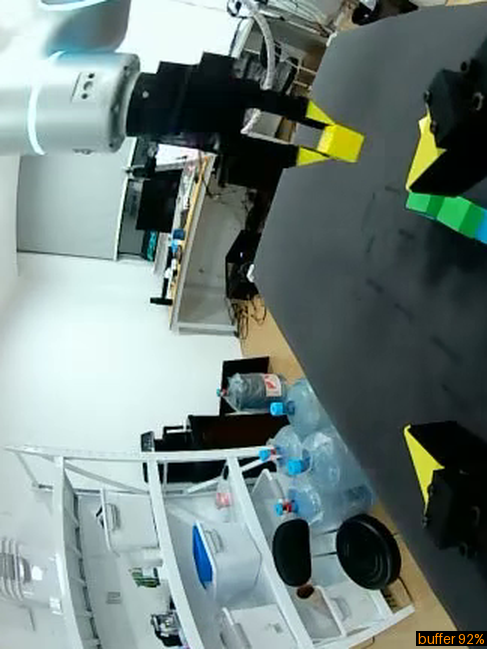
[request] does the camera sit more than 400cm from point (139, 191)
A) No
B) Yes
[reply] A
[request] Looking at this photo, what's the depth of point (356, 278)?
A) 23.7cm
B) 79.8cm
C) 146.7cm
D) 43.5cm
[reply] D
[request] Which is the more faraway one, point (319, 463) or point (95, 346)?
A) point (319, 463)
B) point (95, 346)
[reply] B
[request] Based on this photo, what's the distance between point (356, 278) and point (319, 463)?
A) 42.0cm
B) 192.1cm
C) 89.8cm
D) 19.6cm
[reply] C
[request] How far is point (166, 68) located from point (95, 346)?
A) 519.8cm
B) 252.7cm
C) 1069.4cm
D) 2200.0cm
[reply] B
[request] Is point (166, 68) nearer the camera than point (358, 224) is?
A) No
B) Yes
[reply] B
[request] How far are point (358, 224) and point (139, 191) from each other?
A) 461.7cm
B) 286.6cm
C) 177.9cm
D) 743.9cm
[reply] B
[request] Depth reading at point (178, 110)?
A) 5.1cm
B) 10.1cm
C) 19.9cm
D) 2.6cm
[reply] C
